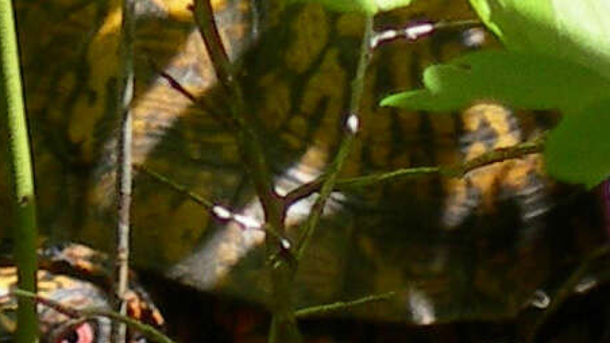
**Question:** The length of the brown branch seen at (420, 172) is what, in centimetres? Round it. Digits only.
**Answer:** 3

